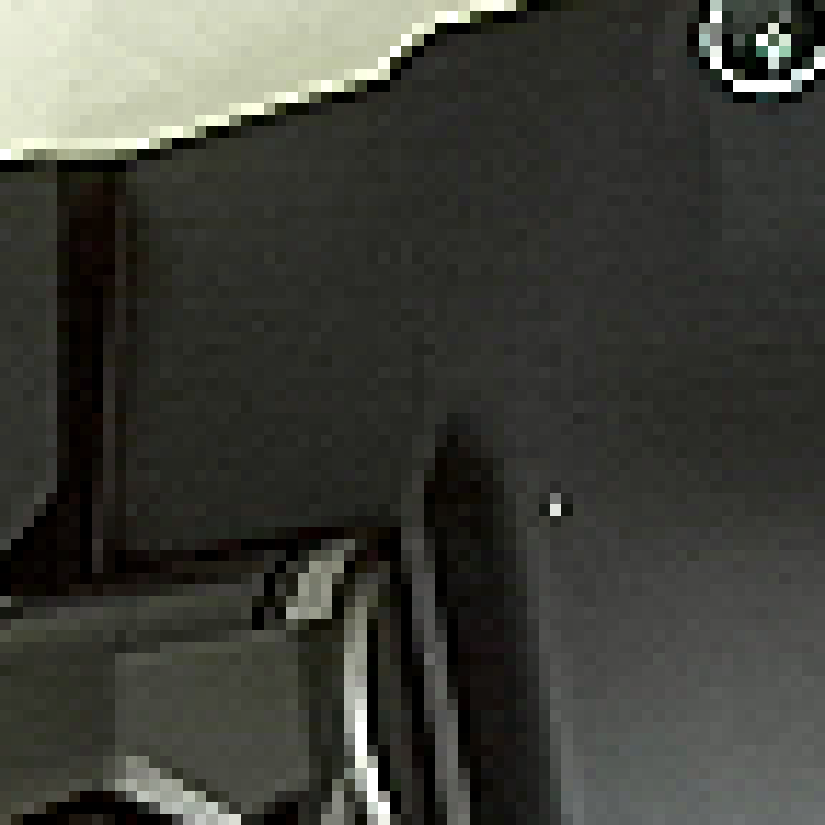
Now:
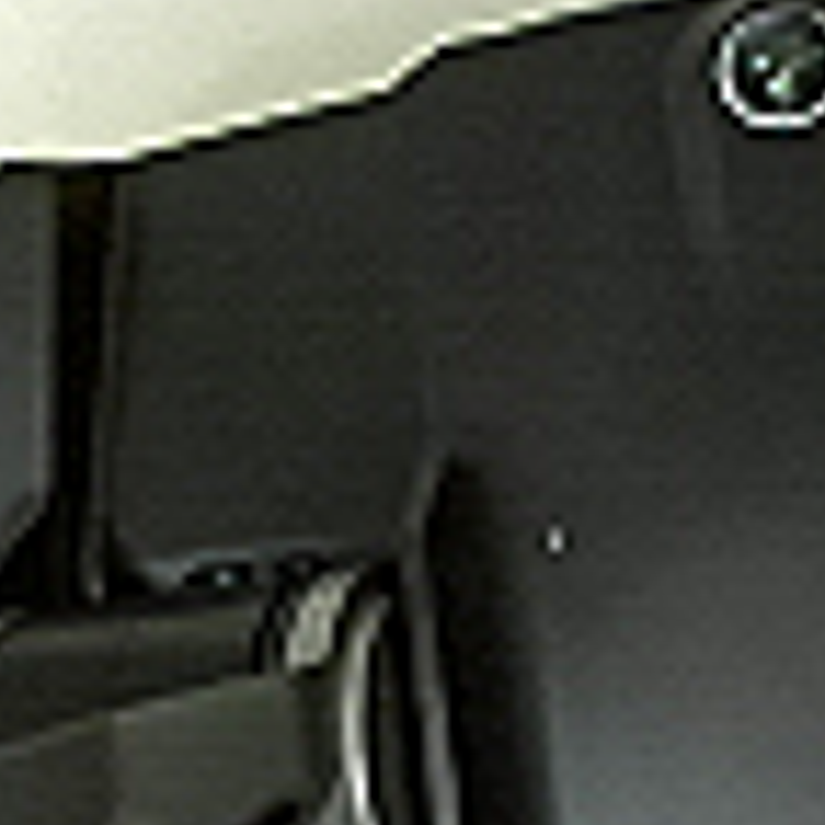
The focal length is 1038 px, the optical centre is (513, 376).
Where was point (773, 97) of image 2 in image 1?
[761, 63]
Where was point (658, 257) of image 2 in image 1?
[652, 224]
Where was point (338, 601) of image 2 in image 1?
[337, 567]
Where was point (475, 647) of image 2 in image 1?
[482, 612]
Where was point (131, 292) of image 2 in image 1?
[136, 282]
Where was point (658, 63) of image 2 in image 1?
[648, 36]
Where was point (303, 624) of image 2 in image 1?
[303, 590]
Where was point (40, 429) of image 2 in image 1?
[48, 416]
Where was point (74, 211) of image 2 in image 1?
[76, 207]
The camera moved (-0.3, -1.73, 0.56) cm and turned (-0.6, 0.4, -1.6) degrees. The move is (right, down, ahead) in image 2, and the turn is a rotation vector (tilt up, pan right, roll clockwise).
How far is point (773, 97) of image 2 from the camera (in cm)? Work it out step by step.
In image 1: (761, 63)
Lens distortion: small
Corrected for the turn = (761, 63) rotated by (0.6, -0.4, 1.6) degrees = (763, 59)
Disparity in y = 59 - 97 = -38 px
Pixels from centre = 59 - 376 = -317 px
Depth = (focal length · move down - pixels from centre · move ahead) / disparity = (1038 · (-1.73) - (-317) · 0.56) / (-38) = (-1795.74 - (-177.52)) / (-38) = -1618.22 / (-38) = 42.6 cm
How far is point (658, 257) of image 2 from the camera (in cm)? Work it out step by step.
In image 1: (652, 224)
Lens distortion: small
Corrected for the turn = (652, 224) rotated by (0.6, -0.4, 1.6) degrees = (649, 217)
Disparity in y = 217 - 257 = -40 px
Pixels from centre = 217 - 376 = -159 px
Depth = (focal length · move down - pixels from centre · move ahead) / disparity = (1038 · (-1.73) - (-159) · 0.56) / (-40) = (-1795.74 - (-89.04)) / (-40) = -1706.7 / (-40) = 42.7 cm
